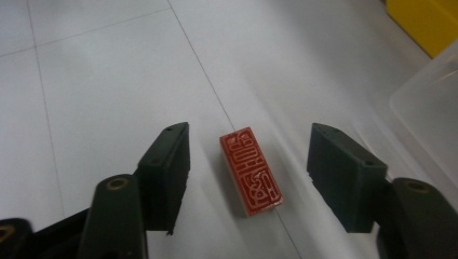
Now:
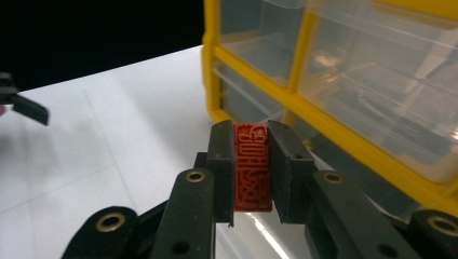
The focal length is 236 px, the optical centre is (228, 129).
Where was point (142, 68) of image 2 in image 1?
out of view
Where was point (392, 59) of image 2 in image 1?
out of view
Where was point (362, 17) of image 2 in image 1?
out of view
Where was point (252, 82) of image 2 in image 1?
out of view
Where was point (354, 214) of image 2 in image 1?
on the gripper
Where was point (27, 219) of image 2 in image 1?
[34, 76]
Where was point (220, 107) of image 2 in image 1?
out of view
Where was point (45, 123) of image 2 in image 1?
out of view
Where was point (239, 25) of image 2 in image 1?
out of view
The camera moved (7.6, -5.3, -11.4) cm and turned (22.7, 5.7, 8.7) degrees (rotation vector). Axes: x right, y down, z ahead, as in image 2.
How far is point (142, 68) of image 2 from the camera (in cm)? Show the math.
Match in image 1: out of view, so can't triangulate
Depth by eye ≈ 47.1 cm
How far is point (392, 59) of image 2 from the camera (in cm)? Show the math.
Match in image 1: out of view, so can't triangulate
Depth by eye ≈ 13.2 cm
